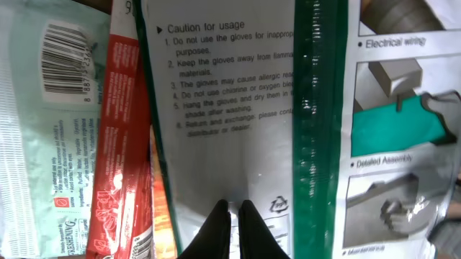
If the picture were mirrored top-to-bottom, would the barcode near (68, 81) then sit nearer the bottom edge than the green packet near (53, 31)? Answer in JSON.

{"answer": "no"}

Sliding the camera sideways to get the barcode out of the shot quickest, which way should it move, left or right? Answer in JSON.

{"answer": "right"}

